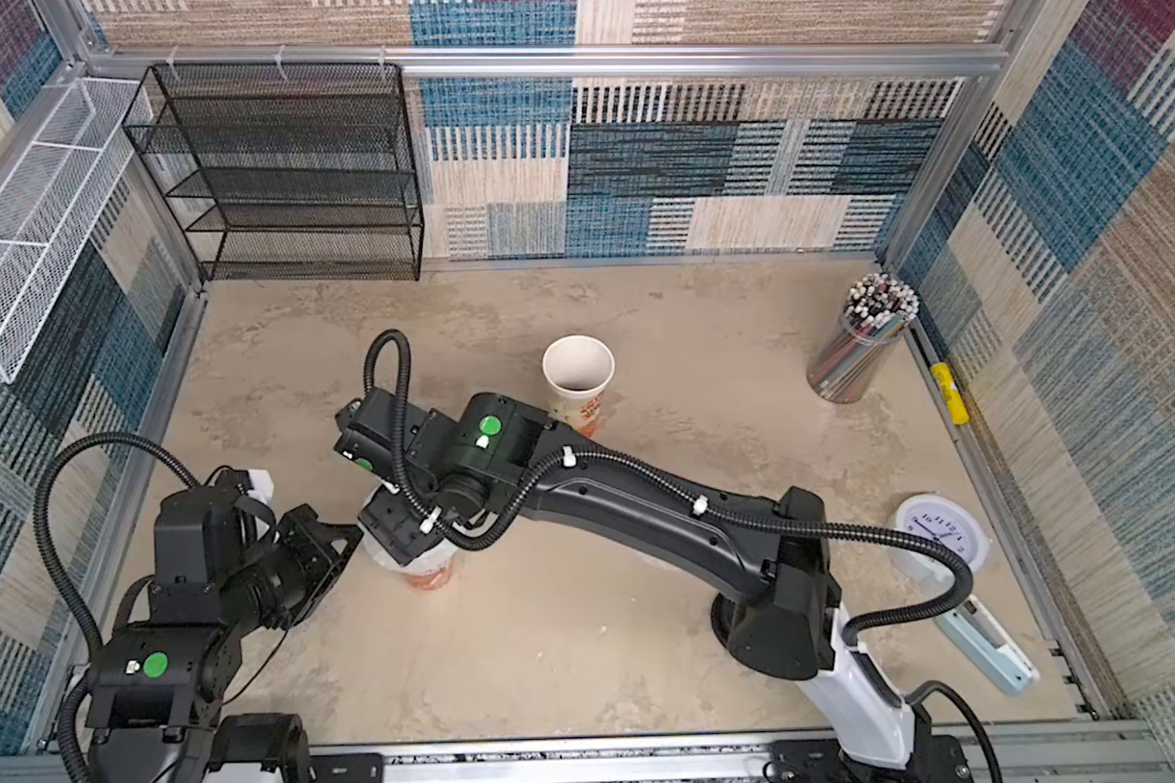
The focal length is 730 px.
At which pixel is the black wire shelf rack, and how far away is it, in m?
(271, 170), 1.125 m
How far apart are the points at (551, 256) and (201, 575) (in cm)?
84.8
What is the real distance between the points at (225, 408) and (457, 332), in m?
0.360
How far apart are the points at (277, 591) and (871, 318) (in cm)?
75.6
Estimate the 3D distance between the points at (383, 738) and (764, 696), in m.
0.421
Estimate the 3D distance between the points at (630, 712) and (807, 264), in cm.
79.0
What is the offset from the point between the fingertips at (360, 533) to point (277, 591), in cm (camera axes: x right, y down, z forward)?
-4.1, 1.2, -13.1
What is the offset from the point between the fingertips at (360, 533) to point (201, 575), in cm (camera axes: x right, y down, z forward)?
-7.2, -2.6, -20.5
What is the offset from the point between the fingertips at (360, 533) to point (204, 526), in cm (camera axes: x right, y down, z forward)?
-7.2, -6.0, -20.1
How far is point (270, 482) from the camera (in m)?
0.705
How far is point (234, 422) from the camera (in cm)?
104.9
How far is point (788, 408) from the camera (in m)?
1.064
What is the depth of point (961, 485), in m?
0.977
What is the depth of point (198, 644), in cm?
49.6
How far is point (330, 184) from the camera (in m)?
1.148
